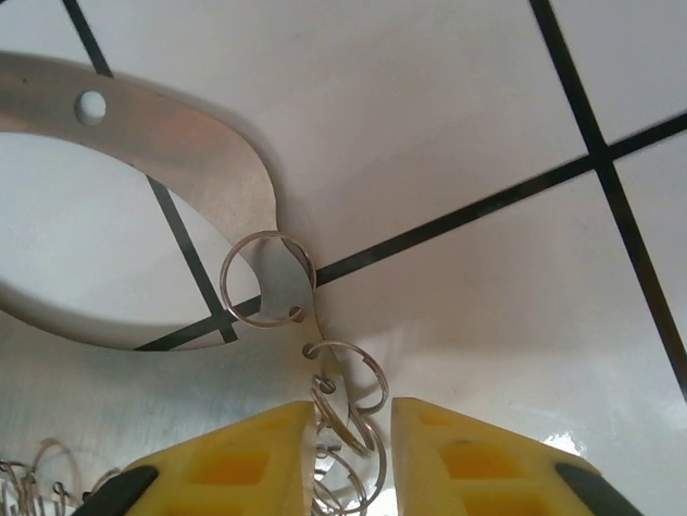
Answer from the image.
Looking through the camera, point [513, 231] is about 0.100 m away.
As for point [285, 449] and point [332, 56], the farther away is point [332, 56].
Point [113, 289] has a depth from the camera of 0.119 m.
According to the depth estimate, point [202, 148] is 0.109 m from the camera.
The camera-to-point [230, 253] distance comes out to 0.112 m.
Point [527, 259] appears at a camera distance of 0.100 m.
